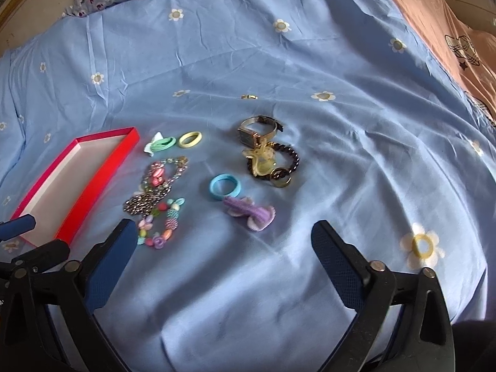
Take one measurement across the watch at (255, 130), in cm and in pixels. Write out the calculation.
True span ≈ 6.2 cm
Opposite edges: (239, 139), (276, 120)
Span in pixels = √((276 - 239)² + (139 - 120)²) = 42 px
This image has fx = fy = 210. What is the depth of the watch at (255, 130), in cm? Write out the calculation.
Distance from the camera = focal length × true span / span in pixels = 210 × 6.2 / 42 = 31.0 cm
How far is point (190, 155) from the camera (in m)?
0.308
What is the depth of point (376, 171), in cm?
18.3
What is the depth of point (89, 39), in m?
0.550
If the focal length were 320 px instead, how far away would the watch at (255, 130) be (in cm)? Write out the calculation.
Distance from the camera = focal length × true span / span in pixels = 320 × 6.2 / 42 = 47.2 cm
